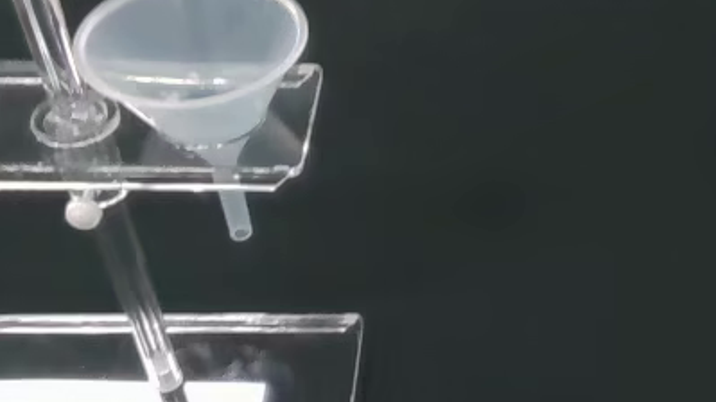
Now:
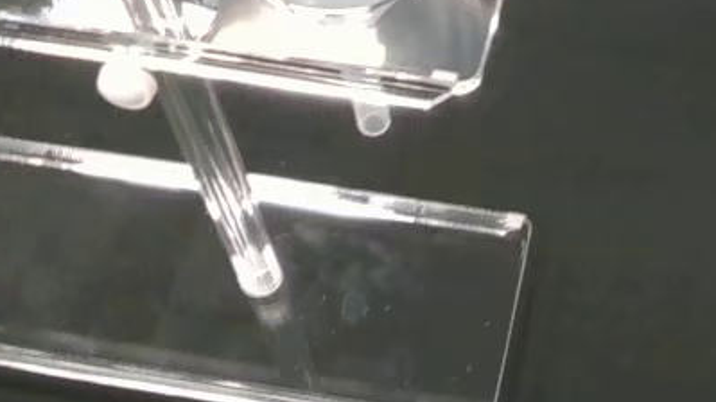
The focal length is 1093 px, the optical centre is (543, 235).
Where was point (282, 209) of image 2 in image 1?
[180, 333]
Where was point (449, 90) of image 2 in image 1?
[286, 175]
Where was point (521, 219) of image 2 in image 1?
[355, 317]
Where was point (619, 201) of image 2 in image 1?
[425, 296]
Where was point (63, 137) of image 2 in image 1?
[6, 311]
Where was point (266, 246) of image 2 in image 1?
[168, 353]
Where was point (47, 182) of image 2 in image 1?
out of view
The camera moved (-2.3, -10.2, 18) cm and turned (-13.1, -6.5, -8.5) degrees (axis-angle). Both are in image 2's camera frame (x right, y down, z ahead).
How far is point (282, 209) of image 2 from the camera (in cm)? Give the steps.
Same point in image 1: (180, 333)
Lens distortion: small
Corrected for the turn = (180, 333) rotated by (13.1, 6.5, 8.5) degrees = (318, 38)
Disparity in y = 38 - 209 = -171 px
Pixels from centre = 38 - 235 = -197 px
Depth = (focal length * move down - pixels from centre * move ahead) / disparity = (1093 * (-10.2) - (-197) * 18) / (-171) = (-11148.6 - (-3546)) / (-171) = -7602.6 / (-171) = 44.5 cm
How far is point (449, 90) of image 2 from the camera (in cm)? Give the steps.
Same point in image 1: (286, 175)
Lens distortion: small
Corrected for the turn = (286, 175) rotated by (13.1, 6.5, 8.5) degrees = (437, -109)
Disparity in y = -109 - 90 = -199 px
Pixels from centre = -109 - 235 = -344 px
Depth = (focal length * move down - pixels from centre * move ahead) / disparity = (1093 * (-10.2) - (-344) * 18) / (-199) = (-11148.6 - (-6192)) / (-199) = -4956.6 / (-199) = 24.9 cm
